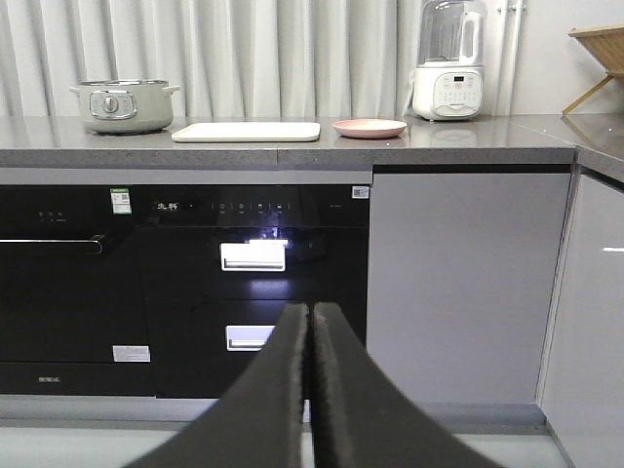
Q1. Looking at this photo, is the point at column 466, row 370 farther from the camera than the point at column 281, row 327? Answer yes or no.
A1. yes

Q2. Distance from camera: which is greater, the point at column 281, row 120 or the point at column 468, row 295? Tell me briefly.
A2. the point at column 281, row 120

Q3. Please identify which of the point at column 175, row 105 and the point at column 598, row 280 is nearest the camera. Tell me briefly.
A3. Going with the point at column 598, row 280.

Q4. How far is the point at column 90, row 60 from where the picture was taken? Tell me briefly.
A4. 5.6 feet from the camera.

